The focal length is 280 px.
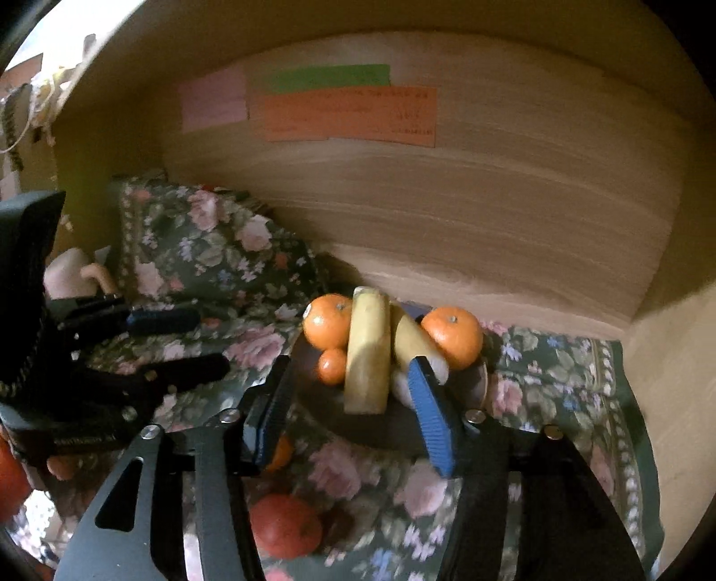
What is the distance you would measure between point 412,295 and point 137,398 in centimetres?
32.0

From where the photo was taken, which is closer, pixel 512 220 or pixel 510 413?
pixel 510 413

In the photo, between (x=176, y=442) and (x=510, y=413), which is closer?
(x=176, y=442)

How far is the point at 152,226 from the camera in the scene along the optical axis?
271 millimetres

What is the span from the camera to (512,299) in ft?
0.98

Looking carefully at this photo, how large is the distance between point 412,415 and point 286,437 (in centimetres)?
11.1

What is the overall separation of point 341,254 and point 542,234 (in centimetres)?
25.2

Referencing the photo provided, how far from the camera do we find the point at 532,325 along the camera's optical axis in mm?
302

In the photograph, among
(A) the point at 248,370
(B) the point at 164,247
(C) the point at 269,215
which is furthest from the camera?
(C) the point at 269,215

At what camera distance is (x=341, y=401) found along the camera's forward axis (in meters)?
0.24

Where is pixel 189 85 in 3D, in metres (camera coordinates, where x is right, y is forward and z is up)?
(-0.248, 0.277, 0.326)

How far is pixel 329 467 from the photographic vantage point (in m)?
0.19

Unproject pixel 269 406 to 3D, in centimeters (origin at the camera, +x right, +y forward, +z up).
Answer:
(-2.7, 8.5, -3.7)

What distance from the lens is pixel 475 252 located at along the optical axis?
28.9 centimetres

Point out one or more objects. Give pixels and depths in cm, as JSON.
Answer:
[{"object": "red fruit", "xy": [286, 525], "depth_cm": 12.1}]

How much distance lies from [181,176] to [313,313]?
375 millimetres

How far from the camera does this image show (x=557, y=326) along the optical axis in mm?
285

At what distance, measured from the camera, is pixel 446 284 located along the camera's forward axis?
327mm
